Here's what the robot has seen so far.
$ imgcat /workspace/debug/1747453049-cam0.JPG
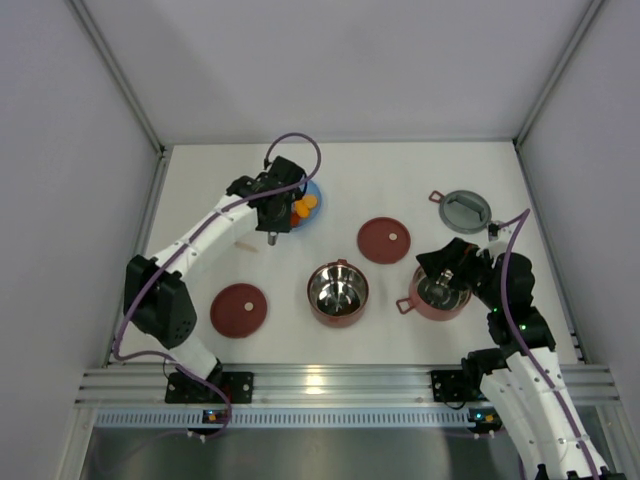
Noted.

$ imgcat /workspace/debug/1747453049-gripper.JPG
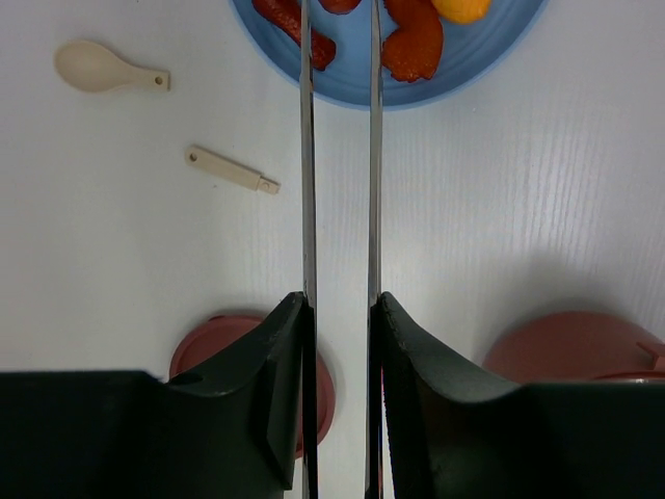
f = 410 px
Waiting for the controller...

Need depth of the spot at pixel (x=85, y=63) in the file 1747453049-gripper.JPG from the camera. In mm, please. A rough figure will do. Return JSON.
{"result_mm": 275}
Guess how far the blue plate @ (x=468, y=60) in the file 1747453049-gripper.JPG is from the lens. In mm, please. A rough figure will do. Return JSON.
{"result_mm": 245}
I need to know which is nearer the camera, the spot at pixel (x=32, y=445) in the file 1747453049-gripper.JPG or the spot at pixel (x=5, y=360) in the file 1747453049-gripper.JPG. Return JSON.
{"result": "spot at pixel (x=32, y=445) in the file 1747453049-gripper.JPG"}
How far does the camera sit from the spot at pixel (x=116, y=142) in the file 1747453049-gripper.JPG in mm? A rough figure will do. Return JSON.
{"result_mm": 304}
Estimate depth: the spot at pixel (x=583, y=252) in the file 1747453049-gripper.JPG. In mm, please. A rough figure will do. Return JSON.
{"result_mm": 285}
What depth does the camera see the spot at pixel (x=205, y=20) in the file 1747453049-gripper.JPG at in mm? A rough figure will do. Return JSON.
{"result_mm": 271}
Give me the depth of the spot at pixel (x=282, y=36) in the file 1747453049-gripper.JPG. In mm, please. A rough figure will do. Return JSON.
{"result_mm": 259}
